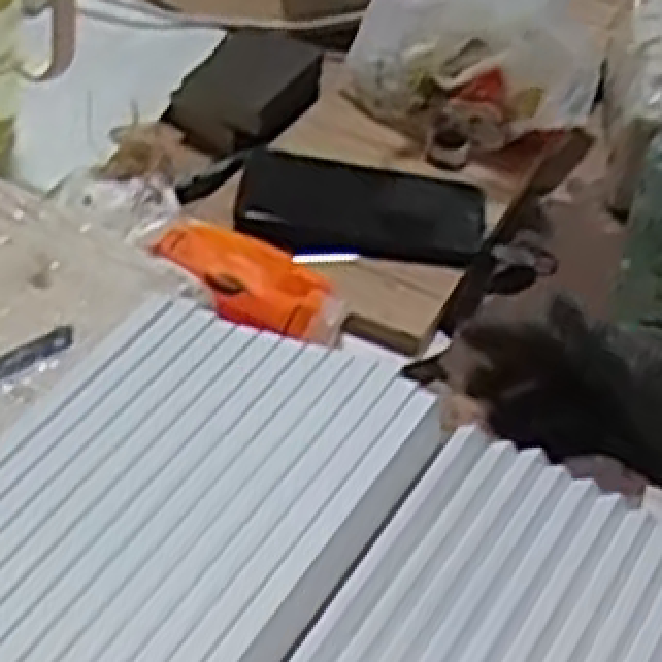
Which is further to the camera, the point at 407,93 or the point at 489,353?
the point at 407,93

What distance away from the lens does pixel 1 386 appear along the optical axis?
0.63 metres

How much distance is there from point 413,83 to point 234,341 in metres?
0.37

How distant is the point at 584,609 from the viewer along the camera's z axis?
549 millimetres

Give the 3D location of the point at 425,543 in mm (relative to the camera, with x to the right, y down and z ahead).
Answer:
(45, 100, 574)

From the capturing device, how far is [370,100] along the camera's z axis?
0.95 m

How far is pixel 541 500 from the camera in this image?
586mm

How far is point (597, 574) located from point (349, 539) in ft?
0.38

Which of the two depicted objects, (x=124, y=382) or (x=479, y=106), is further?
(x=479, y=106)

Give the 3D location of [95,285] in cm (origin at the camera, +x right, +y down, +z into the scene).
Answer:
(-13.1, -2.5, 69.5)

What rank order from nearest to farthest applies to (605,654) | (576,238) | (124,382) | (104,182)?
(605,654) < (124,382) < (104,182) < (576,238)

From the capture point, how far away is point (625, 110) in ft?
2.96

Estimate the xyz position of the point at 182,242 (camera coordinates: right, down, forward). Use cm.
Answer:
(-9.0, -5.4, 76.1)

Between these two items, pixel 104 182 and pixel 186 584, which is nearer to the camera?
pixel 186 584

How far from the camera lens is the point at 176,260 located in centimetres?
73.0

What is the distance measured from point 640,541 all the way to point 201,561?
205mm

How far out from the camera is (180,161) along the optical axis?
943 mm

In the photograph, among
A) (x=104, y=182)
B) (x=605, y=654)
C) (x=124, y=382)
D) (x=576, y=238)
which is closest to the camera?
(x=605, y=654)

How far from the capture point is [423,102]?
36.26 inches

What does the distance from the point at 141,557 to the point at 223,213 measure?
0.34 metres

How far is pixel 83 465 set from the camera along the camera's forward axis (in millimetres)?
593

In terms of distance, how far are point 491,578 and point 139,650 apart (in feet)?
0.53

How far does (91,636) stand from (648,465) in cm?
27.9
